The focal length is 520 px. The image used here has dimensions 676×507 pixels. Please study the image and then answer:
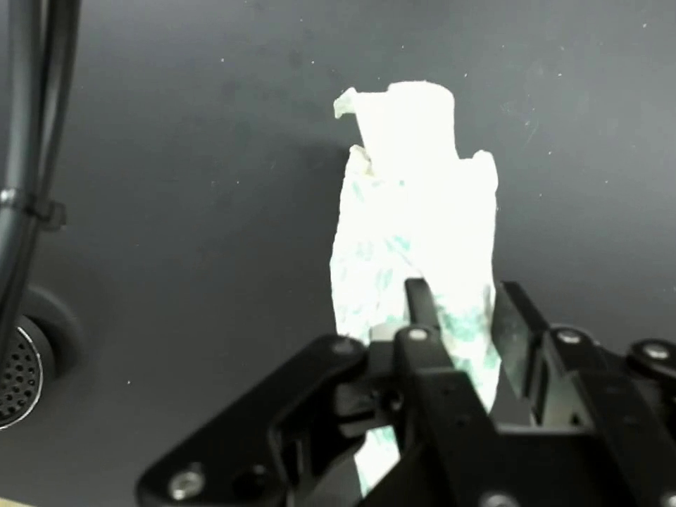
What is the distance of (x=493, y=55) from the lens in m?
0.373

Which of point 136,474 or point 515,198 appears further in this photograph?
point 136,474

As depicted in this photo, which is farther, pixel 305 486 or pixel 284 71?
pixel 284 71

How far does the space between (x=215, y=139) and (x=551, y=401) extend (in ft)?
1.080

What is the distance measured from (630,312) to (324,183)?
0.264 metres

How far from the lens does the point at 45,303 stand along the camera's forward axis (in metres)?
0.415

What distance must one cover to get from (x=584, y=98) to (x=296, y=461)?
0.370m

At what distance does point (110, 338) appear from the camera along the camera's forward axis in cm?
41.7

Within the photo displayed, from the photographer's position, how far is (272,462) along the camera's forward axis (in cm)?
8.7

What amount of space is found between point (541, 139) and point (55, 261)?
380 mm

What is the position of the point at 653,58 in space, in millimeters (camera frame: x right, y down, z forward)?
(233, -144, 368)

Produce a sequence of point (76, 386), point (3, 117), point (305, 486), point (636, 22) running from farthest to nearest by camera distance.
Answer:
point (76, 386) → point (3, 117) → point (636, 22) → point (305, 486)

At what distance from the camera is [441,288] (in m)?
0.165

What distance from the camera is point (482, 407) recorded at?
9.1 centimetres

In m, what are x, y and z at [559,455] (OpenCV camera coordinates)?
(0.039, 0.035, 0.087)

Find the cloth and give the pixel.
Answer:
[405, 232]

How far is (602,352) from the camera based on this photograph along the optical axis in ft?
0.390

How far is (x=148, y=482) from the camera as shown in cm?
8.1
